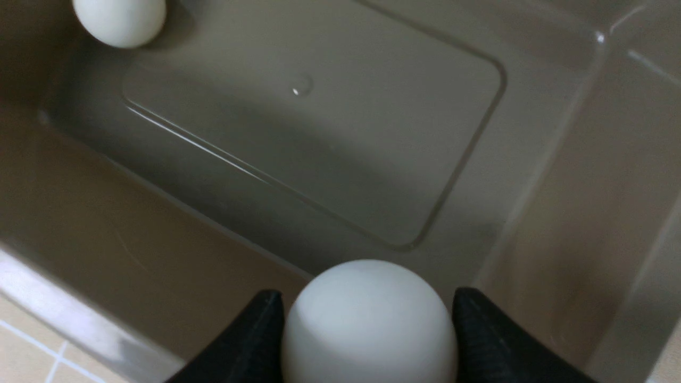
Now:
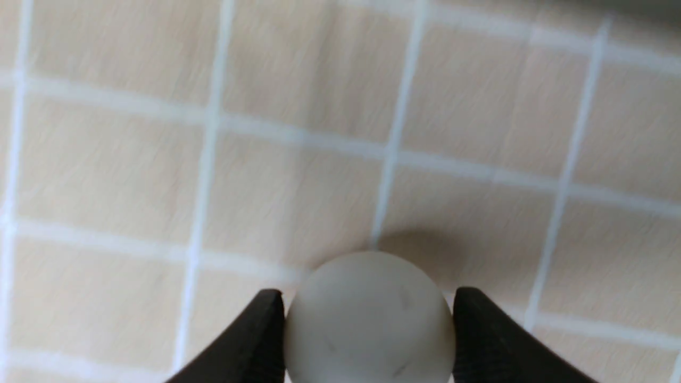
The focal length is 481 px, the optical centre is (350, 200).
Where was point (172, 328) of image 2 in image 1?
out of view
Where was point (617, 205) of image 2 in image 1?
out of view
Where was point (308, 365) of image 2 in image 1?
moved
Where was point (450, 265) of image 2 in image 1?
out of view
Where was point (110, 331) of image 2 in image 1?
out of view
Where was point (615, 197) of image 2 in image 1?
out of view
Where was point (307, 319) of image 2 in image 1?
moved
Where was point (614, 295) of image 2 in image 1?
out of view
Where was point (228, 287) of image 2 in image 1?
out of view
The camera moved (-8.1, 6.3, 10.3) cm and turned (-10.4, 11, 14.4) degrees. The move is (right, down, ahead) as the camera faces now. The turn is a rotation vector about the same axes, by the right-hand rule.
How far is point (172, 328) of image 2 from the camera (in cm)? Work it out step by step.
Same point in image 1: out of view, so can't triangulate
Depth by eye ≈ 13.3 cm
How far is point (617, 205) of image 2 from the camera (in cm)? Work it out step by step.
Same point in image 1: out of view, so can't triangulate
Depth by eye ≈ 13.5 cm
